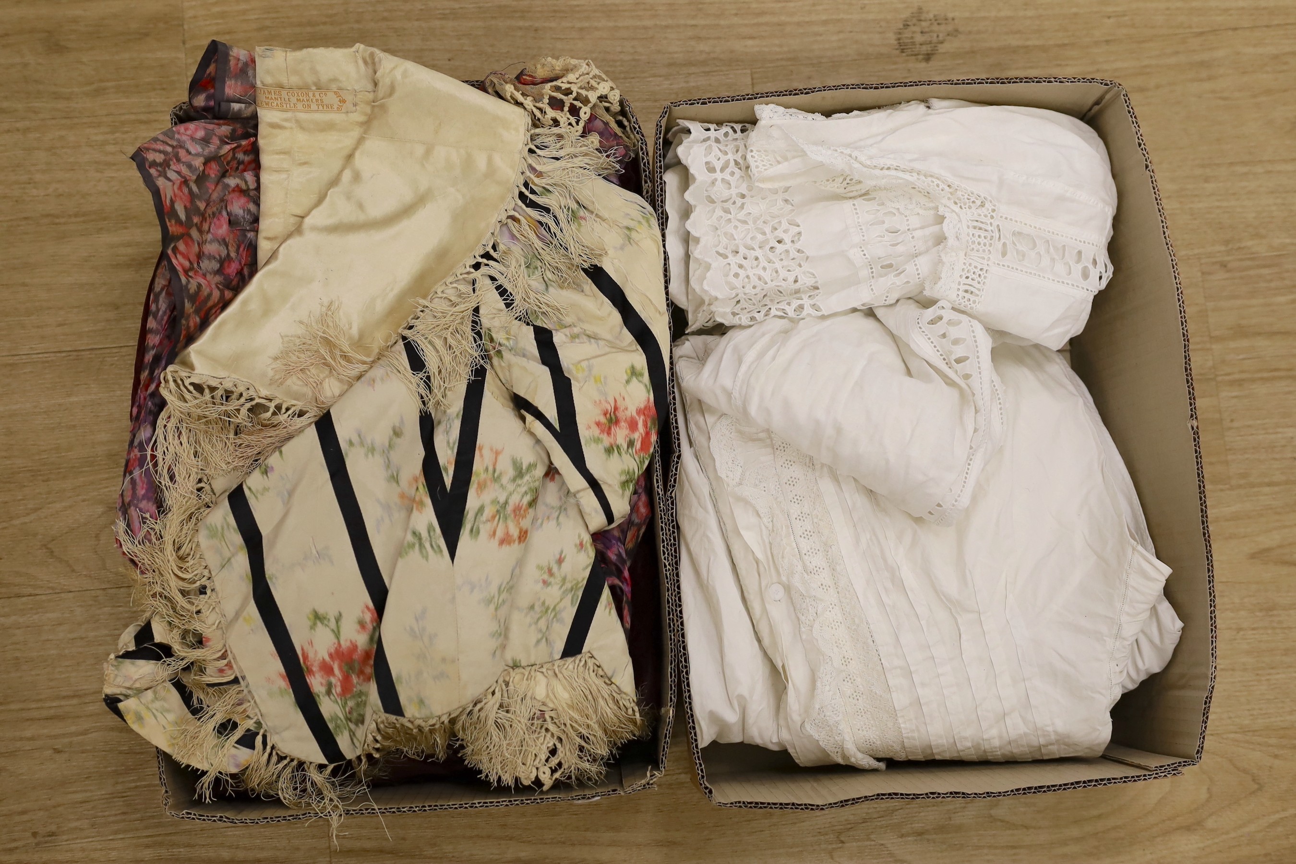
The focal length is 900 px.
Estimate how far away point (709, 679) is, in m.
0.600
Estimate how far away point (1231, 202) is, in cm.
76.8
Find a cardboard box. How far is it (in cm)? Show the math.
Position in the image: (1141, 436)
Endpoints: (995, 793), (1084, 78)
Apparent size = sqrt((1084 - 995)^2 + (793 - 78)^2) = 721 px
Real size ≈ 50.6 cm
Distance from the camera = focal length * real size / apparent size = 900 * 50.6 / 721 = 63.2 cm
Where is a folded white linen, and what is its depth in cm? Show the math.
Position in the image: (936, 591)
Endpoints: (683, 568), (1173, 614)
Apparent size = sqrt((1173 - 683)^2 + (614 - 568)^2) = 492 px
Real size ≈ 33.1 cm
Distance from the camera = focal length * real size / apparent size = 900 * 33.1 / 492 = 60.5 cm
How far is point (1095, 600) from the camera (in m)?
0.602
